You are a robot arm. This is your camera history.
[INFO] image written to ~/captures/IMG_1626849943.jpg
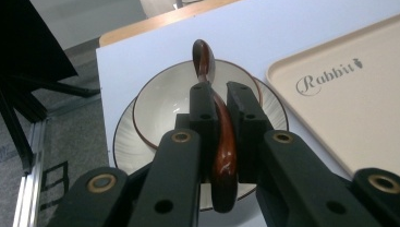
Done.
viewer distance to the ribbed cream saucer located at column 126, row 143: 25.5 cm
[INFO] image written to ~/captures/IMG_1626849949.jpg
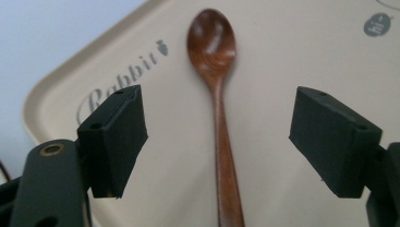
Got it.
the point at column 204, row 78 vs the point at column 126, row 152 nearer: the point at column 126, row 152
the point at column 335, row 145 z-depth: 8.2 cm
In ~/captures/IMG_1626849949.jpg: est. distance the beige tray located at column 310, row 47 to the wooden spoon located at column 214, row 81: 8.9 cm
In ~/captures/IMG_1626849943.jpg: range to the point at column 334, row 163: 23.0 cm
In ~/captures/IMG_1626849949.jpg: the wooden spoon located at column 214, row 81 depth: 18.8 cm
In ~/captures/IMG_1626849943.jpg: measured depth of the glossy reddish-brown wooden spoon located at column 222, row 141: 8.8 cm
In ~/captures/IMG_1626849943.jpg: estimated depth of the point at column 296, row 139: 7.7 cm
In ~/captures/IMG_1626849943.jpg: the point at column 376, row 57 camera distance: 30.9 cm
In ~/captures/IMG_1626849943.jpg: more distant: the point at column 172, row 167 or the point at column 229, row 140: the point at column 229, row 140
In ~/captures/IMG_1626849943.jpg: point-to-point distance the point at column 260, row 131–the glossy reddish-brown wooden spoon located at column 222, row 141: 1.4 cm
